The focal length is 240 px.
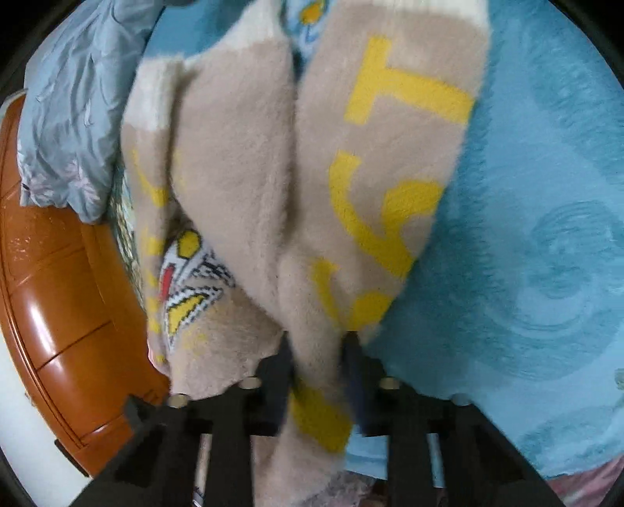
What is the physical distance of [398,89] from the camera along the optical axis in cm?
6.6

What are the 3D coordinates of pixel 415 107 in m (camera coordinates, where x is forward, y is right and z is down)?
(0.066, 0.037, -0.059)

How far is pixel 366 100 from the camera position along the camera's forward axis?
7.4 cm

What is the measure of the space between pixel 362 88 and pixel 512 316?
0.390 ft

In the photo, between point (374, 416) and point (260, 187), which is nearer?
point (374, 416)

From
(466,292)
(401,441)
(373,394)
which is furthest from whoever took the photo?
(466,292)

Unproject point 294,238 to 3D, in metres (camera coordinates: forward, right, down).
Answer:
(0.111, -0.009, -0.015)

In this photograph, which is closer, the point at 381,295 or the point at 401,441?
the point at 401,441

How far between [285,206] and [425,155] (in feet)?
0.21

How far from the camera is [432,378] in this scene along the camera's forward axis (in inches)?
4.77

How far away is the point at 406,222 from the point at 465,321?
0.193ft

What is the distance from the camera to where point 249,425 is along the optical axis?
2.41 inches

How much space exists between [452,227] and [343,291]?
5.6 cm

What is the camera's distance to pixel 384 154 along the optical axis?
3.19 inches

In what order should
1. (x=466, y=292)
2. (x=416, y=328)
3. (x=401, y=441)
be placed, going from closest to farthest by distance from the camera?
(x=401, y=441), (x=466, y=292), (x=416, y=328)

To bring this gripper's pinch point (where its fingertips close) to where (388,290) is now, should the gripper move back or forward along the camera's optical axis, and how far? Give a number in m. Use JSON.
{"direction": "back", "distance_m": 0.023}

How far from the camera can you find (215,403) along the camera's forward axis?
6.7 cm

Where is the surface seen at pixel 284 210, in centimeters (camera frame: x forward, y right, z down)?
(10.8, -1.3, -2.8)

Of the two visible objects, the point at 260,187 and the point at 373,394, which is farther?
the point at 260,187

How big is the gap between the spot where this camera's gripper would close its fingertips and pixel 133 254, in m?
0.52

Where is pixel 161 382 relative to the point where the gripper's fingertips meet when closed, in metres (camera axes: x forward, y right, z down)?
(0.458, -0.482, 0.317)

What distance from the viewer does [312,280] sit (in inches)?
4.22

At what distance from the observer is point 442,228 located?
0.299ft

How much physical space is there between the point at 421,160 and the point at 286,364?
0.311 feet

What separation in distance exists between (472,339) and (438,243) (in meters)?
0.05

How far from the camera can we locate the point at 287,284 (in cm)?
10.9

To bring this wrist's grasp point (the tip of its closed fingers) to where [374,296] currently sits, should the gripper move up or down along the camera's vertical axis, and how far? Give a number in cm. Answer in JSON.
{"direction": "up", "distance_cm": 2.4}
